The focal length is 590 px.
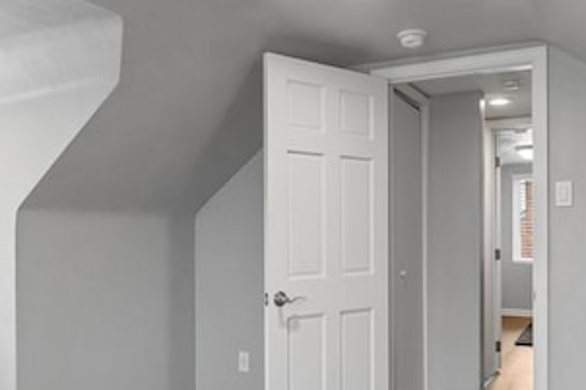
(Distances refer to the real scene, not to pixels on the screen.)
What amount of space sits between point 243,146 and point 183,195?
486mm

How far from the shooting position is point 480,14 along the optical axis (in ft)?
8.34

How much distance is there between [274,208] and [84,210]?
1.09 m

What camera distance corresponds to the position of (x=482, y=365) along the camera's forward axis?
3.89m

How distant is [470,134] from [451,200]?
0.46 m

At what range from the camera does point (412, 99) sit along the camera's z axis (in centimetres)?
378

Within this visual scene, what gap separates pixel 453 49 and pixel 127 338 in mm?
2421

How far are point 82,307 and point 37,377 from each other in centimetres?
42

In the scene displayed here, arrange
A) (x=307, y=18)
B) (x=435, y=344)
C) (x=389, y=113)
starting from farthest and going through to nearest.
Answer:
1. (x=435, y=344)
2. (x=389, y=113)
3. (x=307, y=18)

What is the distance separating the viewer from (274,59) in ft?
9.36

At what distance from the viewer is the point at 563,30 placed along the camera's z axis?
8.34 ft

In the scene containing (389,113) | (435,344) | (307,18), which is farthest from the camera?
(435,344)

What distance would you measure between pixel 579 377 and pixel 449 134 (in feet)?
5.97

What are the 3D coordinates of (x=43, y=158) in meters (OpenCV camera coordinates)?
(-1.17, -0.17, 2.81)

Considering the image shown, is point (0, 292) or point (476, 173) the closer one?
point (0, 292)

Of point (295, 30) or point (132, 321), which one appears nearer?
point (295, 30)

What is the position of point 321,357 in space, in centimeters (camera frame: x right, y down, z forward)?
(14, 83, 296)

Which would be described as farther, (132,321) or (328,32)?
(132,321)

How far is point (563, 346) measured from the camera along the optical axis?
9.25ft

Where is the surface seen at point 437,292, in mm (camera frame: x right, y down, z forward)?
(982, 661, 3953)

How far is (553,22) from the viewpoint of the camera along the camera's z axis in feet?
8.22

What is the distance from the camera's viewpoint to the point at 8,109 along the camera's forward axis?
2991mm

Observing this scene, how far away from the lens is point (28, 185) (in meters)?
2.85
